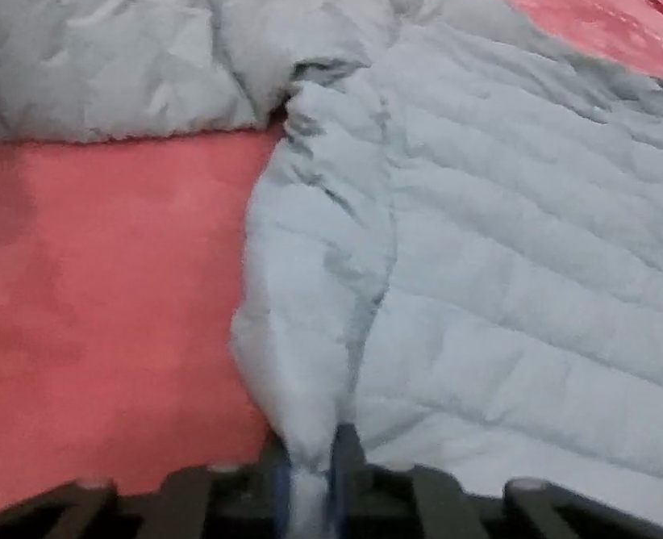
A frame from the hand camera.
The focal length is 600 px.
Is it more than 0.39 m from the camera to the pink bed at <14, 313>? Answer yes or no.
no
Range to the spot at <460, 336> in m?
0.191 m
Tell me the distance from the viewpoint to the spot at <223, 168>. Report lengths in m.
0.280 m
At what distance from the camera does the spot at <181, 160> appear in m?
0.276 m
